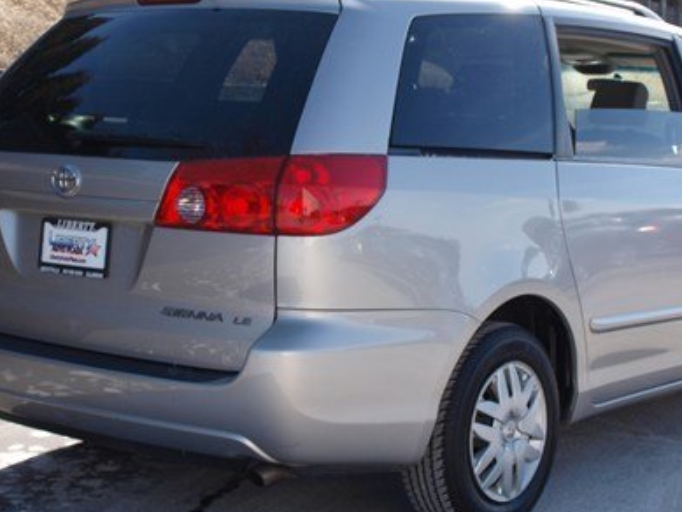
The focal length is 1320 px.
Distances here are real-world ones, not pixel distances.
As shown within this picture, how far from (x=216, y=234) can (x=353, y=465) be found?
2.72ft

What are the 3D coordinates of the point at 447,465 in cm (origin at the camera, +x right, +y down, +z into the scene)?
(35, 68, 428)

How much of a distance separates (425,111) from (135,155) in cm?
94

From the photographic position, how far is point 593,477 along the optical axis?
17.2 ft

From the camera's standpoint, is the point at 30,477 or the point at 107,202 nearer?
the point at 107,202

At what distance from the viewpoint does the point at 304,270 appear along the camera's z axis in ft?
12.6

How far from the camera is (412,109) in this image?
420 centimetres

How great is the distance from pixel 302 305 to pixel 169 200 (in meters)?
0.52

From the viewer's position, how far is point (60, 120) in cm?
436

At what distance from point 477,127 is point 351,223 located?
758 mm

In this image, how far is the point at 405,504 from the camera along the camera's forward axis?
486 cm

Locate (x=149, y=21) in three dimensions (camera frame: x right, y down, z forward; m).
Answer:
(-0.65, -0.80, 4.49)

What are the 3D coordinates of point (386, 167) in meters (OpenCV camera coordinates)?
(0.14, -0.27, 4.03)

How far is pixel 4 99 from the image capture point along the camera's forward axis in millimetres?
4647

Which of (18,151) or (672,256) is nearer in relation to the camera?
(18,151)

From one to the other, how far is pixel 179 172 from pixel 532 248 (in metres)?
1.26

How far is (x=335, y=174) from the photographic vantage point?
3899 millimetres

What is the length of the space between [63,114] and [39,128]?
0.10m

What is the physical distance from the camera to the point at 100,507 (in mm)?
4827

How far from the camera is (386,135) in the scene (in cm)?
407
